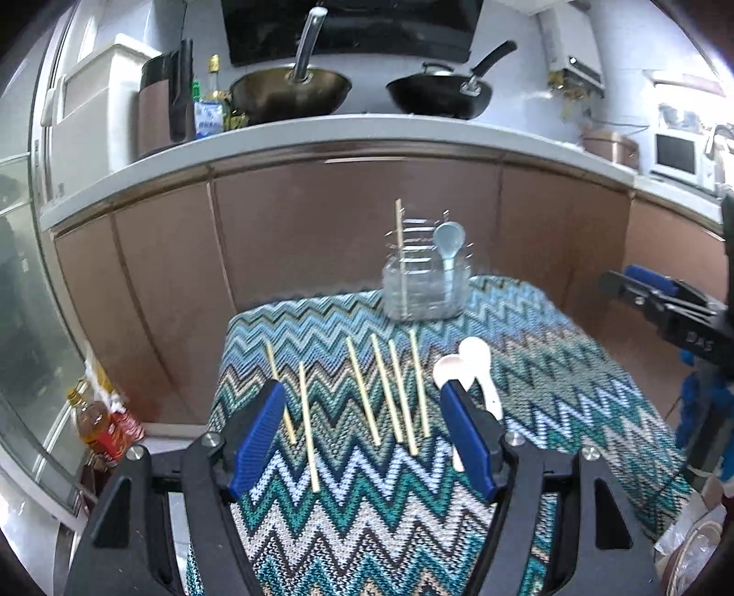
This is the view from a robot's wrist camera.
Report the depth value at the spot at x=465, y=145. 45.0 cm
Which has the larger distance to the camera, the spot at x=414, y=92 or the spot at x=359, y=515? the spot at x=414, y=92
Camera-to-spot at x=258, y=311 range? 51.4 cm
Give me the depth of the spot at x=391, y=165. 45.7 cm
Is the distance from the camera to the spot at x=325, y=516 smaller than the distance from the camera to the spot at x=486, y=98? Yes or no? yes
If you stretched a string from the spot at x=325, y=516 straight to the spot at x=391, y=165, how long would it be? 51.7 cm
